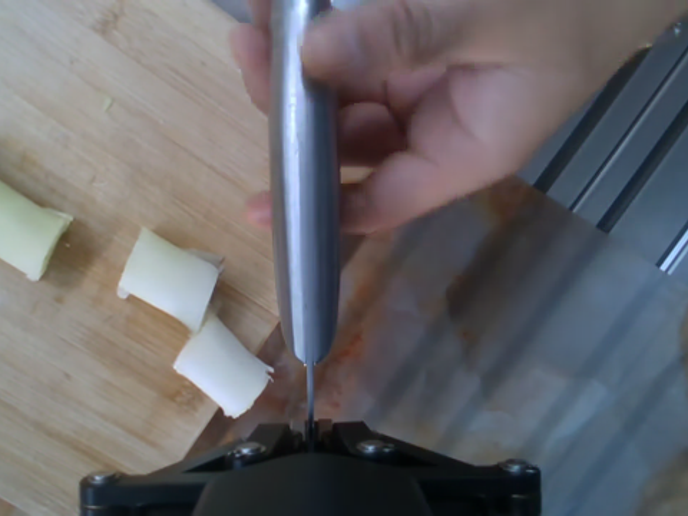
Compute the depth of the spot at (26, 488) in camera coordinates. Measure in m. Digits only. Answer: 0.294
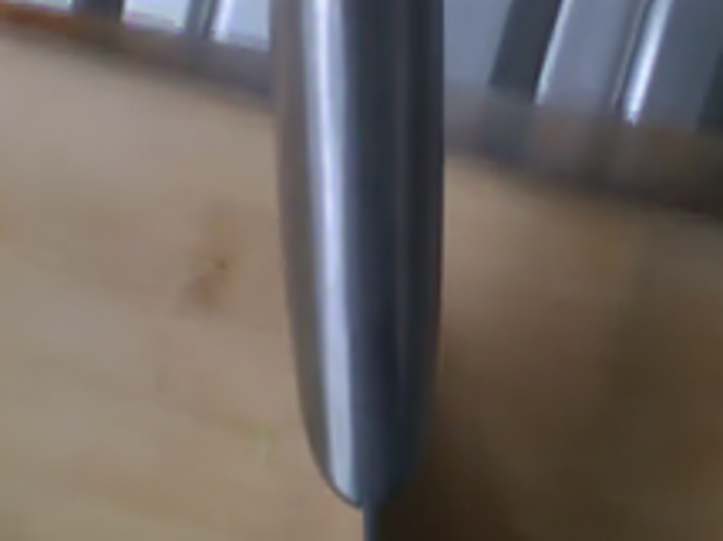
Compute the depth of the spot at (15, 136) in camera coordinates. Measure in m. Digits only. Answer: 0.273
